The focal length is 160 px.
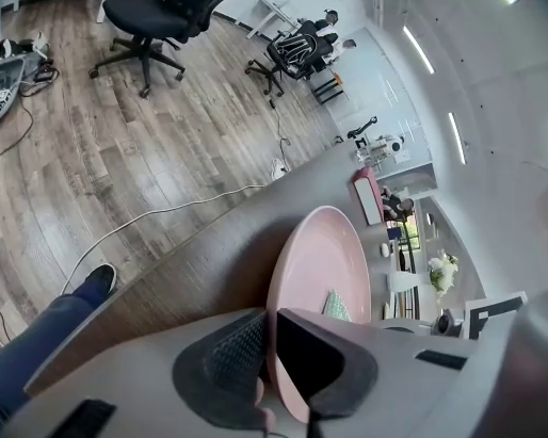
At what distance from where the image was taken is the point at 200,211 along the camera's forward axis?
87.6cm

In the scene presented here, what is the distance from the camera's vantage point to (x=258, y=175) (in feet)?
4.280

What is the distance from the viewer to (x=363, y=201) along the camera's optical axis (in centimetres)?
49.1

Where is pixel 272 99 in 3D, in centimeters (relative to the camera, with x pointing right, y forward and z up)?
(-1.9, 184.4, 154.3)

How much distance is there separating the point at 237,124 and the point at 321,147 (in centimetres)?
184.3

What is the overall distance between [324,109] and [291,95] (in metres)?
2.001

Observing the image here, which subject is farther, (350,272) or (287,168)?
(287,168)

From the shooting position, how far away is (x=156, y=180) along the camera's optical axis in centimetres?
72.3

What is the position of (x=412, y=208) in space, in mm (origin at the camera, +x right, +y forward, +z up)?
(2602, 2517, 244)

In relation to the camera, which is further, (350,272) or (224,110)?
(224,110)

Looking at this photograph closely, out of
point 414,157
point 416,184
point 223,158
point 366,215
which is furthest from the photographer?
point 416,184

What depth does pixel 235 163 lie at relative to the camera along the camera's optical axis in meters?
1.149

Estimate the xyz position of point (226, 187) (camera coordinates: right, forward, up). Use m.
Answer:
(-0.315, 1.050, 0.216)

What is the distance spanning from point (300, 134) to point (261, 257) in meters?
2.369

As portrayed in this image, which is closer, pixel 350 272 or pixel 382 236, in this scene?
pixel 350 272

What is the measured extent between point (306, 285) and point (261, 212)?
0.087 meters

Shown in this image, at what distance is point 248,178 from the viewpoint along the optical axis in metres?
1.220

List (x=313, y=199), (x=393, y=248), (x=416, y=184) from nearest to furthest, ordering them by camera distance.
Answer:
1. (x=313, y=199)
2. (x=393, y=248)
3. (x=416, y=184)

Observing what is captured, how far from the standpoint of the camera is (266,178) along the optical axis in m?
1.362

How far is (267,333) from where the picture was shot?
9.6 cm

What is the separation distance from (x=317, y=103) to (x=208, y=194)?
12.686 ft

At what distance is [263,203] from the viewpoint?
0.153 m

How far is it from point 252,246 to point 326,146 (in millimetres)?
3289
